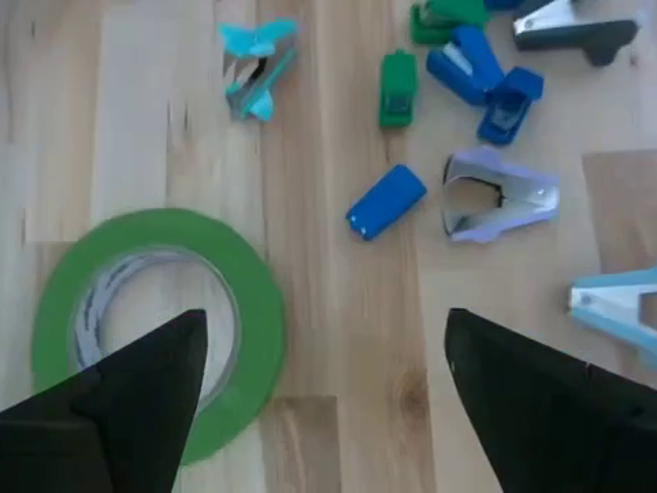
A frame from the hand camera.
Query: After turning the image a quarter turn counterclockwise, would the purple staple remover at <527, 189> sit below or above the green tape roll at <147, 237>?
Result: Above
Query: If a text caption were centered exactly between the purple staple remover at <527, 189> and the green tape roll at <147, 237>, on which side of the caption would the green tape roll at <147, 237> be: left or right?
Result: Left
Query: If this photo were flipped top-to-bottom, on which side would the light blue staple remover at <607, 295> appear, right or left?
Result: Right
